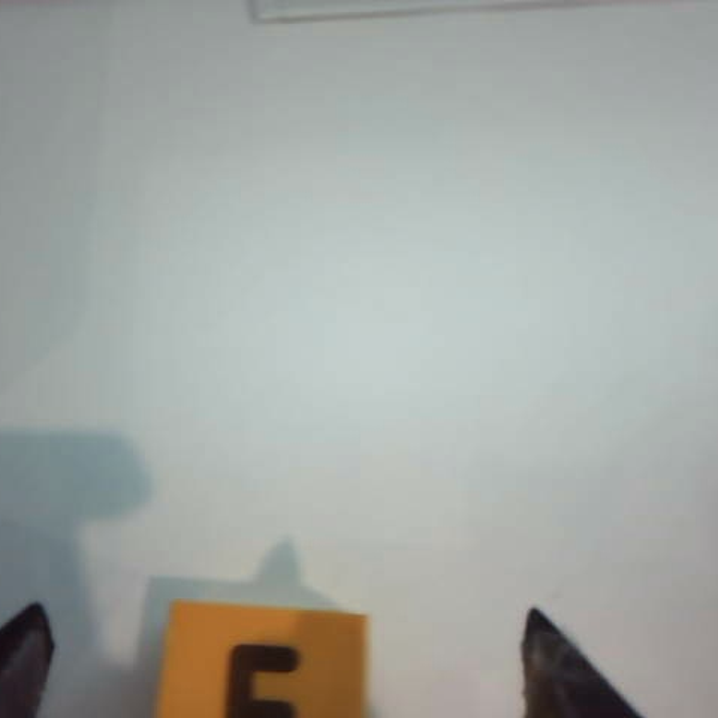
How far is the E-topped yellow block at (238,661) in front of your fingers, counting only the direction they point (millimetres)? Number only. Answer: 47
